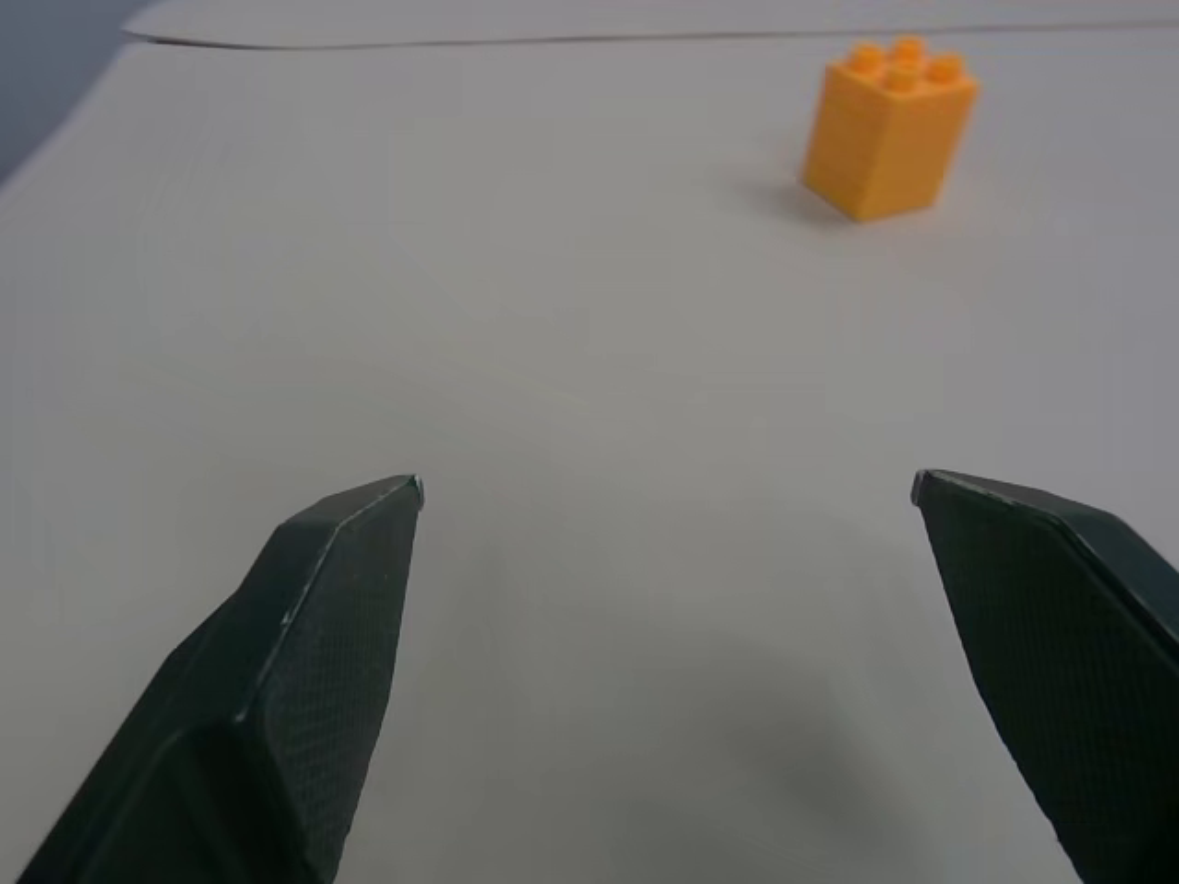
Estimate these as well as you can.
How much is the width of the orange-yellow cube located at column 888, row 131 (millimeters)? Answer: Around 40 mm across.
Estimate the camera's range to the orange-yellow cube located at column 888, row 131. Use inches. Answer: It's about 7.4 in away.
